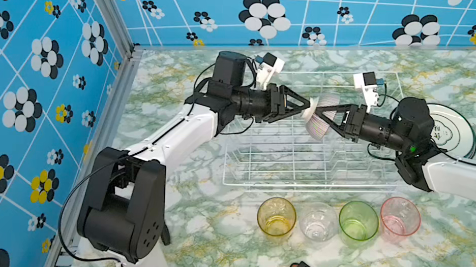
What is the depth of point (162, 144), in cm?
53.4
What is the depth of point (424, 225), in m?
0.865
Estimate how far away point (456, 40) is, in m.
1.243
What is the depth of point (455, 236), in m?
0.847
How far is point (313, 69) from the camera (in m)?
1.177
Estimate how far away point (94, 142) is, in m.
1.062
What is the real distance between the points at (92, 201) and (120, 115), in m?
0.642
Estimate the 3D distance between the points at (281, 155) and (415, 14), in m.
0.609
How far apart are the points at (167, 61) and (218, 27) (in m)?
0.197
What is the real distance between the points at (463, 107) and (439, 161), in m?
0.495
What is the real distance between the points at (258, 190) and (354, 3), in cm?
61.5
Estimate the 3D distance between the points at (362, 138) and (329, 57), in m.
0.481
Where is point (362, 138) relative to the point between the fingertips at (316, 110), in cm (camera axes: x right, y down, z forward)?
8.9, 5.4, -4.1
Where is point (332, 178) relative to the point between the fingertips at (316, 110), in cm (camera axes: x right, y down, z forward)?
4.9, 17.5, 10.7
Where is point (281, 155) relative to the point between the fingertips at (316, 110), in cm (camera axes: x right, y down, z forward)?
-7.5, 13.3, 18.1
